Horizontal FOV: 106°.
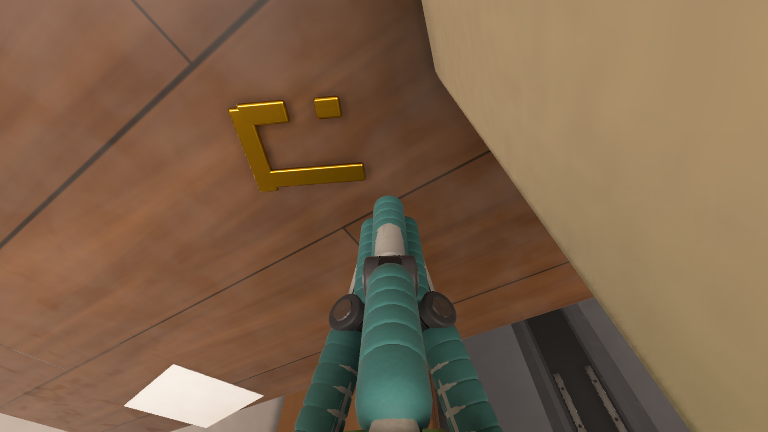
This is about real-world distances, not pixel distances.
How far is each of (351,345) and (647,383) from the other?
1.068 m

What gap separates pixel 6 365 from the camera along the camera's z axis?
1.203 ft

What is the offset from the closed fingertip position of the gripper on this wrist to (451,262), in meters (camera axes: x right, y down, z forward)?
(0.058, 0.034, 0.127)

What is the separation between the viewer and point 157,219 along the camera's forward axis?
0.752ft

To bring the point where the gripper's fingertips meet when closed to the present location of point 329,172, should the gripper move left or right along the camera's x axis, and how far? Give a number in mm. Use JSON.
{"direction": "left", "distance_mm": 40}

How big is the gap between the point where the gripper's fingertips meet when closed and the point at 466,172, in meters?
0.100

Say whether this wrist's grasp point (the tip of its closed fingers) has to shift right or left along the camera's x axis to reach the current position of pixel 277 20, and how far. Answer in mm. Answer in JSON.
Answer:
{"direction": "left", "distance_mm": 58}

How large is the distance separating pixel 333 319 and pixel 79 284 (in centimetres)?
32.3

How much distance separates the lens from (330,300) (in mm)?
291

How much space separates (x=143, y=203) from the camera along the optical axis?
22.0 cm

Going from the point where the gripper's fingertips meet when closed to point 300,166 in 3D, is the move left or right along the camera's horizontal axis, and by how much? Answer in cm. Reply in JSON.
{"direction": "left", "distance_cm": 6.1}

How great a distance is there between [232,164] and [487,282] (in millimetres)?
238

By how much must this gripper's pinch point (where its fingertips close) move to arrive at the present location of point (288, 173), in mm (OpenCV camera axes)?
(-69, -37, 68)

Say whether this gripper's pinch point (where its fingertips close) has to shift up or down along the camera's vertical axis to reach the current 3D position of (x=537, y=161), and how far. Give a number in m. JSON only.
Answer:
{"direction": "up", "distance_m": 0.017}

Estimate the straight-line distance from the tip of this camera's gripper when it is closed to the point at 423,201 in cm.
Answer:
9.4

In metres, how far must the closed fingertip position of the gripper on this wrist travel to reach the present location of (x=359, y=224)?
0.103

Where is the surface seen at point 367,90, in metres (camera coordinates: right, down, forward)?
(-0.010, -0.075, 0.172)

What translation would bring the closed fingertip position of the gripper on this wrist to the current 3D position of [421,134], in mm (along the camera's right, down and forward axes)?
(22, -61, 56)

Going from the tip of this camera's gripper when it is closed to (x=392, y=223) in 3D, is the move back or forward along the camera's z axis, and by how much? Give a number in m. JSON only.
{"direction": "back", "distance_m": 0.019}

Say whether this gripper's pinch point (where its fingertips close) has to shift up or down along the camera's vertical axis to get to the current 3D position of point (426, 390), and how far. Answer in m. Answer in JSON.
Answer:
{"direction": "down", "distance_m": 0.022}
